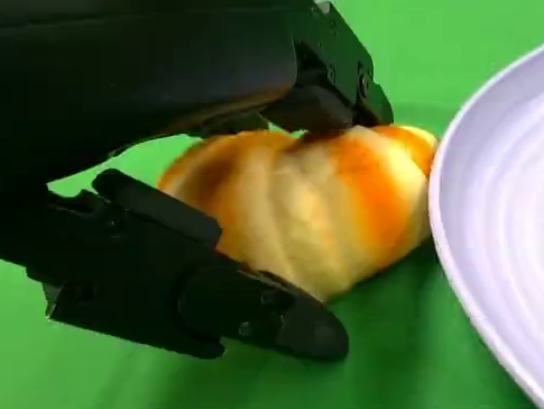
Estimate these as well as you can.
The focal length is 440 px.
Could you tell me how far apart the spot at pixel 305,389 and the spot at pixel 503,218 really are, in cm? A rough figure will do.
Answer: 8
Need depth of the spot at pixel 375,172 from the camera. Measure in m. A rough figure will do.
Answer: 0.13
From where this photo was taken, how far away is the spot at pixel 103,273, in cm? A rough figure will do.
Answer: 8
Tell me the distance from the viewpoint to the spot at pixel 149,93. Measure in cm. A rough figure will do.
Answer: 7
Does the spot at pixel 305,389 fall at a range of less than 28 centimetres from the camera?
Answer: yes
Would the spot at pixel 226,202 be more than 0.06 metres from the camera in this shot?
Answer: yes
